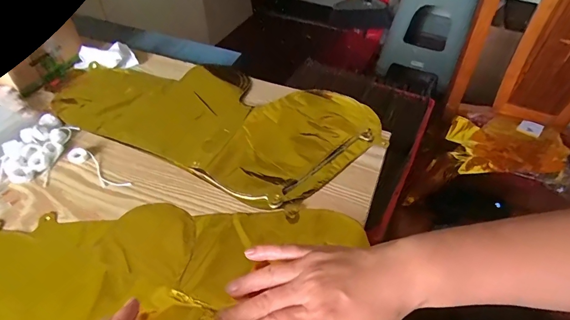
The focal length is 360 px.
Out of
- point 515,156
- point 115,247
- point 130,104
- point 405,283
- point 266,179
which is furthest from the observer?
point 515,156

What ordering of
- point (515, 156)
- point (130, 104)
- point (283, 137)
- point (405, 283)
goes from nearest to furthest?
point (405, 283) < point (283, 137) < point (130, 104) < point (515, 156)

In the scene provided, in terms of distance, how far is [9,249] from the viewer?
0.352 meters

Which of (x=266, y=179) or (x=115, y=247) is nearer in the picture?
(x=115, y=247)

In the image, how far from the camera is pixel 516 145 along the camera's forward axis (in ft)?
2.666

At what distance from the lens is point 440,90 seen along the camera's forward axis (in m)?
1.880

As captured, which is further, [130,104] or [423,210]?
[423,210]

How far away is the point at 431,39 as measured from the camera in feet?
5.931

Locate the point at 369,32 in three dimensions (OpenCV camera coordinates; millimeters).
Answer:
(466, -699, 1957)

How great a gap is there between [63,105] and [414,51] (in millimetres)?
1796

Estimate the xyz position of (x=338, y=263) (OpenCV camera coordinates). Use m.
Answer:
(0.044, 0.085, 0.290)

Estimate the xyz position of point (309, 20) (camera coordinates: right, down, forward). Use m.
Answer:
(0.145, -0.831, 2.123)

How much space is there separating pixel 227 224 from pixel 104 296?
4.98 inches

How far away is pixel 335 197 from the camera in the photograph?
1.295 ft

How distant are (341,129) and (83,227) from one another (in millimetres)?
317

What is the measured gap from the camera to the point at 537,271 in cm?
26.3

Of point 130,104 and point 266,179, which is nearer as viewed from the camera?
point 266,179

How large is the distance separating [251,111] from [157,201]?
17.1 centimetres

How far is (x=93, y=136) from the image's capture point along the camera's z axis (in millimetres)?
457

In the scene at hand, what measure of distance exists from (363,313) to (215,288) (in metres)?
0.135

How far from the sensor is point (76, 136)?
456 mm

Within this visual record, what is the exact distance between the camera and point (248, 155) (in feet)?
1.421

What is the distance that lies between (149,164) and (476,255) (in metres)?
0.352
